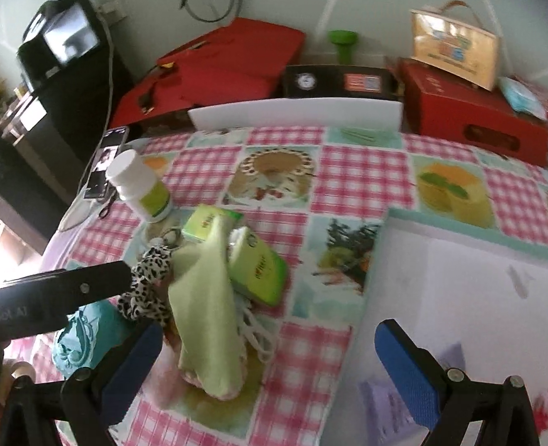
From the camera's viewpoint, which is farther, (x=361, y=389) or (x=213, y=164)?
(x=213, y=164)

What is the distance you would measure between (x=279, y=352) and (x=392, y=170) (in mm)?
258

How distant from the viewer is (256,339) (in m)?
0.21

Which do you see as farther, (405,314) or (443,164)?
(443,164)

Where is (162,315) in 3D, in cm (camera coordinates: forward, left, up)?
(18.2, 9.0, -7.3)

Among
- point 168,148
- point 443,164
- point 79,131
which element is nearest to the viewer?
point 443,164

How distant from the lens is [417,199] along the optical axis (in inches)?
10.71

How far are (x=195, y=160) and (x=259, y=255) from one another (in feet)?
0.84

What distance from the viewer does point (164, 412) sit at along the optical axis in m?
0.18

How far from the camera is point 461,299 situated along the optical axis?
18.9cm

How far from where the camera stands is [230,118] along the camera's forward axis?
0.47 metres

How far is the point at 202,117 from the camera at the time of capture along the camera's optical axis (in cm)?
48.6

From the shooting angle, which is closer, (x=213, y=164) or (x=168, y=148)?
(x=213, y=164)

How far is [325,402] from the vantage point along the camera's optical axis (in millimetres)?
168

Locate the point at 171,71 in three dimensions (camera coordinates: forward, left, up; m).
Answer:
(0.559, 0.268, 0.414)

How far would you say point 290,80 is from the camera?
0.39m

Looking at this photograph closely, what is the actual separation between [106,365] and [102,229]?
37.9 cm

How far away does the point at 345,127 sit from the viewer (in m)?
0.41

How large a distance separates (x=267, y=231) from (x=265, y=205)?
0.129 ft

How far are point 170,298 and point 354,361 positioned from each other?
157 millimetres

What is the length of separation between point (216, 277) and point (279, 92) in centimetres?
37.6

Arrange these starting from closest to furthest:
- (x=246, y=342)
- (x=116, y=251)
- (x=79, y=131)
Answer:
(x=246, y=342) → (x=116, y=251) → (x=79, y=131)

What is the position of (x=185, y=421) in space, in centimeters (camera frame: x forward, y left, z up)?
(17.4, 8.3, -18.3)
